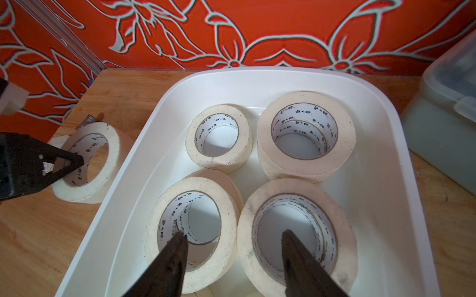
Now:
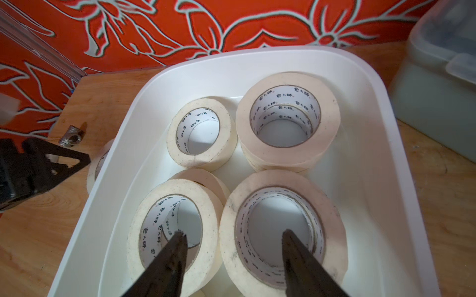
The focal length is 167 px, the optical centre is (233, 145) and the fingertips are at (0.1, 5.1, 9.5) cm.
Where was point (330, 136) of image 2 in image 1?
[345, 154]
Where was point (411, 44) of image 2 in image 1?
[424, 82]
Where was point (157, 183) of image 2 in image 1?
[173, 179]
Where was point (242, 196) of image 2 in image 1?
[260, 200]
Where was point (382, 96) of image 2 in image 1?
[396, 124]
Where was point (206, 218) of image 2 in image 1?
[225, 217]
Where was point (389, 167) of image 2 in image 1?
[400, 188]
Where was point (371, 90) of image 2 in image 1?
[385, 117]
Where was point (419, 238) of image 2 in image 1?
[425, 255]
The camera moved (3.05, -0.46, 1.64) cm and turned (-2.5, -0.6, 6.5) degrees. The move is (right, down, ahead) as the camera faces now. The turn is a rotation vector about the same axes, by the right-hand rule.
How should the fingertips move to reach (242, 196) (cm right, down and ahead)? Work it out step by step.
Same point in image 1: (260, 200)
Lens distortion: small
Corrected for the turn = (260, 200) rotated by (2.5, 0.6, -6.5) degrees = (267, 189)
Shift in x = 267 - 242 = 25 px
Pixels from centre = 267 - 233 = 34 px
Depth = (focal length · move right - pixels from centre · move ahead) / shift = (167 · 3.05 - 34 · 1.64) / 25 = (509.35 - 55.76) / 25 = 453.59 / 25 = 18.1 cm
Right of the camera ≈ 1.0 cm
Down from the camera ≈ 5.2 cm
Offset = (right, down, depth) - fingertips = (1.0, 5.2, 18.1) - (0.1, 5.1, 9.5) = (0.9, 0.1, 8.6) cm
Between the fingers? no
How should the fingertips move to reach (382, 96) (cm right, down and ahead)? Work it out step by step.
Same point in image 1: (396, 124)
Lens distortion: small
Corrected for the turn = (396, 124) rotated by (2.5, 0.6, -6.5) degrees = (397, 97)
Shift in x = 397 - 382 = 15 px
Pixels from centre = 397 - 233 = 164 px
Depth = (focal length · move right - pixels from centre · move ahead) / shift = (167 · 3.05 - 164 · 1.64) / 15 = (509.35 - 268.96) / 15 = 240.39 / 15 = 16.0 cm
Right of the camera ≈ 14.4 cm
Down from the camera ≈ -4.4 cm
Offset = (right, down, depth) - fingertips = (14.4, -4.4, 16.0) - (0.1, 5.1, 9.5) = (14.3, -9.5, 6.5) cm
Between the fingers? no
